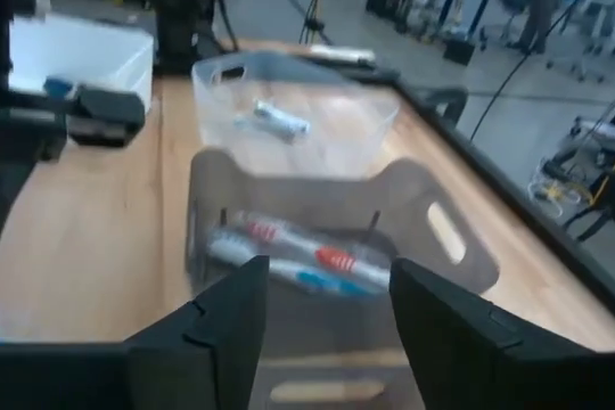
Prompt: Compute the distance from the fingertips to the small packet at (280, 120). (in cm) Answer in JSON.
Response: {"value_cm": 39.6}

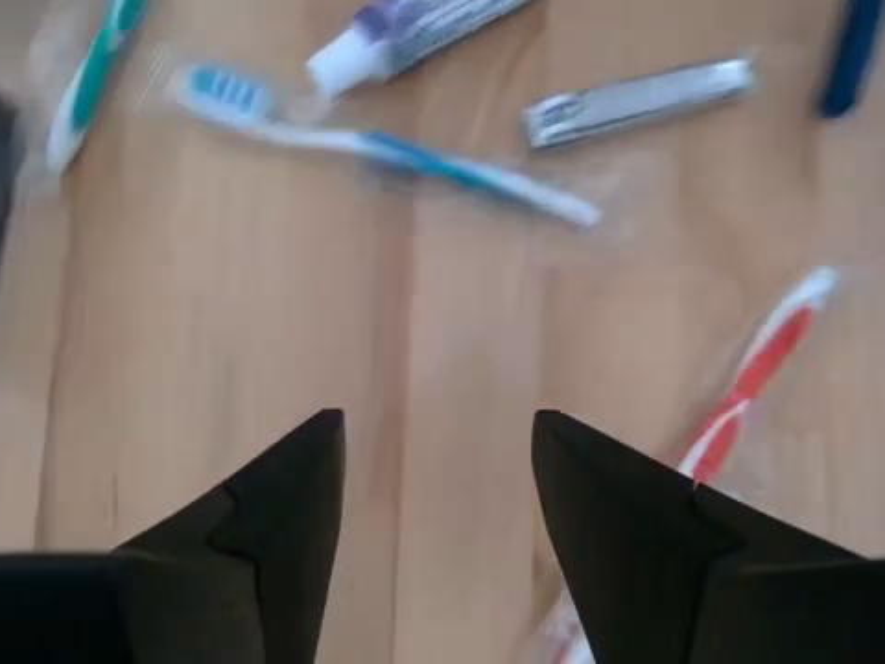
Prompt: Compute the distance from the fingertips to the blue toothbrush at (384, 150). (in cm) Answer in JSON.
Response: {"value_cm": 13.4}

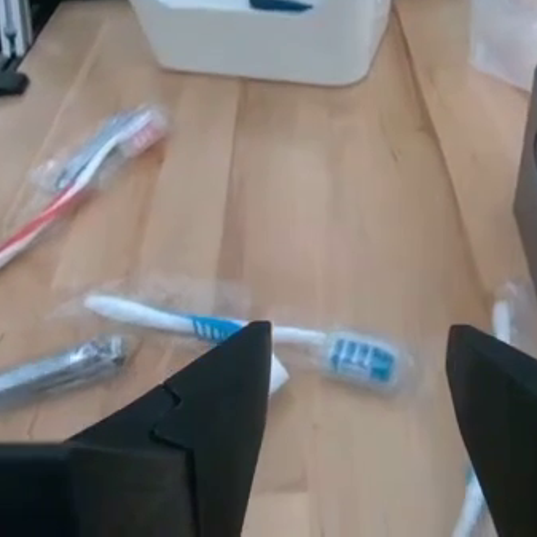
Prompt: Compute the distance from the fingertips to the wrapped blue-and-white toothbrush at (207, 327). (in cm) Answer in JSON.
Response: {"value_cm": 15.2}

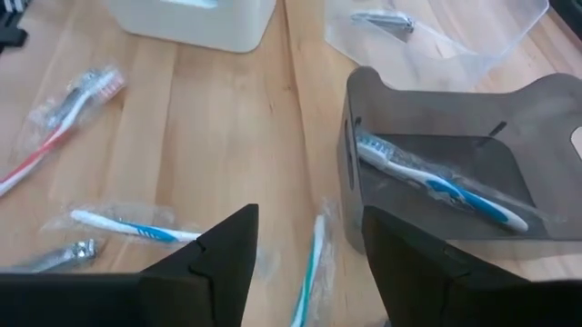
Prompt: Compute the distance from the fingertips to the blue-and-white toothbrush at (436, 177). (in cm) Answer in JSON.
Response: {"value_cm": 19.1}

